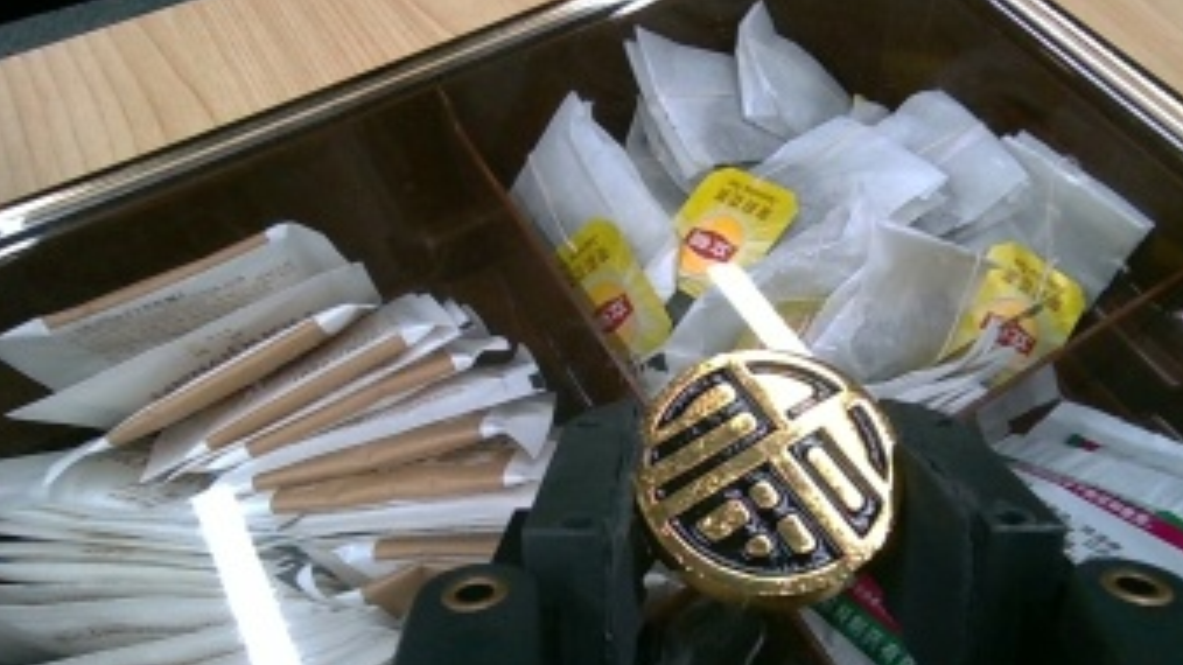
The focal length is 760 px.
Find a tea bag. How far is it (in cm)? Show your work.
Location: (792, 99)
Edge pixels: (739, 43), (815, 124)
Span in the image = sqrt((815 - 739)**2 + (124 - 43)**2) = 111 px
Real span ~ 3.0 cm
Depth = focal length * real span / span in the image = 760 * 3.0 / 111 = 20.5 cm
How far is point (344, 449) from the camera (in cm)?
14.6
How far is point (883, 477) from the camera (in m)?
0.088
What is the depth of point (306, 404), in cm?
15.6
